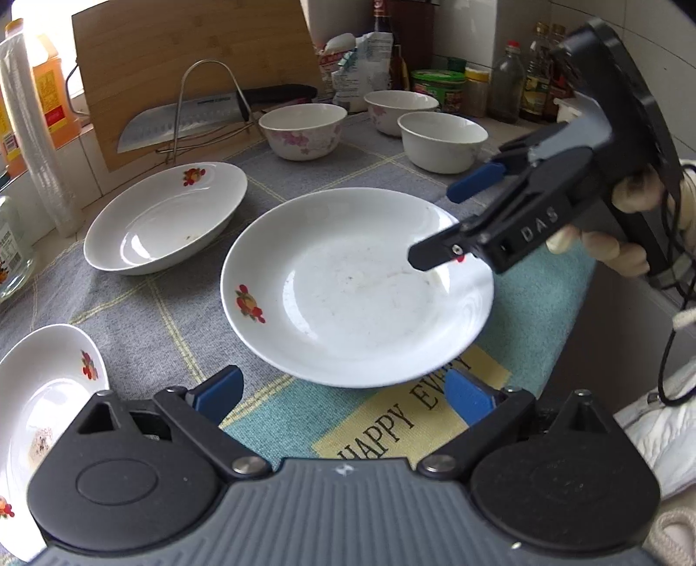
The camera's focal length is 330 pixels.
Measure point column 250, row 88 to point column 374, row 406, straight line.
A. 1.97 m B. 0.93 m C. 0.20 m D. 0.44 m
D

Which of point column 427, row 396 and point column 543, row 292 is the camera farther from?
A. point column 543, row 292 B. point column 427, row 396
A

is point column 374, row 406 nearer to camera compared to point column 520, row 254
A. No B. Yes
A

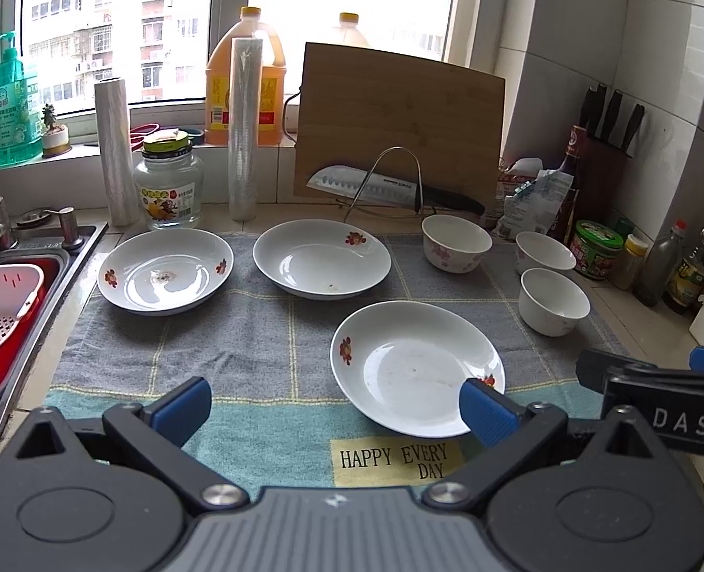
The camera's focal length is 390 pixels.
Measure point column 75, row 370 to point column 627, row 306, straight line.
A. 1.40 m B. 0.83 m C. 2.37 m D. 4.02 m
B

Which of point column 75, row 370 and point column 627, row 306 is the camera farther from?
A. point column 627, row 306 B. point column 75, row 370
A

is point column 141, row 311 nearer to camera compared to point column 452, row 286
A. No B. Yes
B

